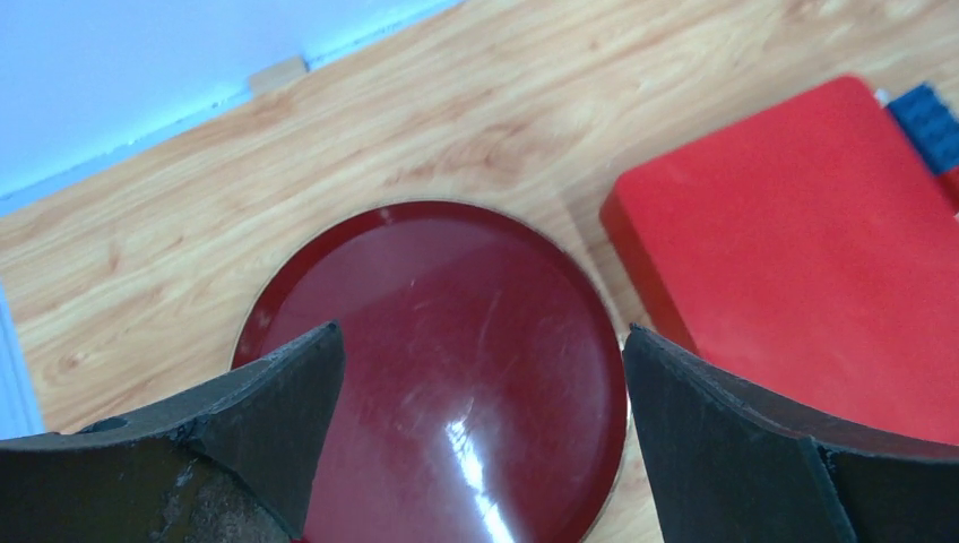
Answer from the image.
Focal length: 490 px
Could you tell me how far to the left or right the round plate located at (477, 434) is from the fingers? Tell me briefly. Something like 0.7 centimetres left.
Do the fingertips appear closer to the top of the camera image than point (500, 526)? Yes.
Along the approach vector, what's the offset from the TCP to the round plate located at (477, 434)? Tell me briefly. It's 6.0 centimetres.
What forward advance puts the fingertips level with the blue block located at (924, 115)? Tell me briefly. The blue block located at (924, 115): 23.5 centimetres.
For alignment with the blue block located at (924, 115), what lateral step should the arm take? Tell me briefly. For the blue block located at (924, 115): 32.0 centimetres right.
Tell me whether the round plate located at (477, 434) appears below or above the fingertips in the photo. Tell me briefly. In the photo, the round plate located at (477, 434) is below the fingertips.
